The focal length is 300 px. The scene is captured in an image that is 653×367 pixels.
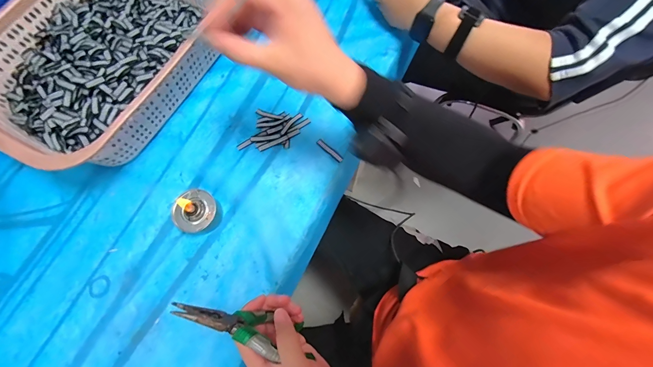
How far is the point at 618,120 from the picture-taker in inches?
55.67

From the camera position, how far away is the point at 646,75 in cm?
73.5

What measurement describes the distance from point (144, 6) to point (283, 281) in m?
0.509

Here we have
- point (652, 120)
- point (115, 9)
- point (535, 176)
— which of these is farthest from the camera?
point (652, 120)

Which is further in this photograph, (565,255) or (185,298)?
(185,298)

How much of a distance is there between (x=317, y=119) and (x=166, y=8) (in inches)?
12.80

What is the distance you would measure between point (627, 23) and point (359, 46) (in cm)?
36.4

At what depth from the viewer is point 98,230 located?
44.7cm

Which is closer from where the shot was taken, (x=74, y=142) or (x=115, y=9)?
(x=74, y=142)

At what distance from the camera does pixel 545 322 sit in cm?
25.2

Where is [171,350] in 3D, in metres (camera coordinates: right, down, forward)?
(-0.202, 0.219, 0.395)

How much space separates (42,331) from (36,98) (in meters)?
0.332

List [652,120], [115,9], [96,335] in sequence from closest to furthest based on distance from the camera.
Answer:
1. [96,335]
2. [115,9]
3. [652,120]

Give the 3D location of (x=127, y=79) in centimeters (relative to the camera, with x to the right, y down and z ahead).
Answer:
(-28.6, -14.9, 43.4)

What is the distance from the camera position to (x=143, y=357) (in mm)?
395

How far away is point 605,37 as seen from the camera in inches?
15.86

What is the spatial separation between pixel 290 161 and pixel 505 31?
0.365m

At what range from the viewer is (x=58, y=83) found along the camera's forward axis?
1.364ft

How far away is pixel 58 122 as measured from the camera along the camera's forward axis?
1.348 ft

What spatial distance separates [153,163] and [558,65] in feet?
2.009

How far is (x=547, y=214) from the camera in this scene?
11.61 inches

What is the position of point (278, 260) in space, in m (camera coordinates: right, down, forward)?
(-0.068, 0.109, 0.426)

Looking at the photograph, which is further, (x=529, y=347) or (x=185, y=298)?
(x=185, y=298)
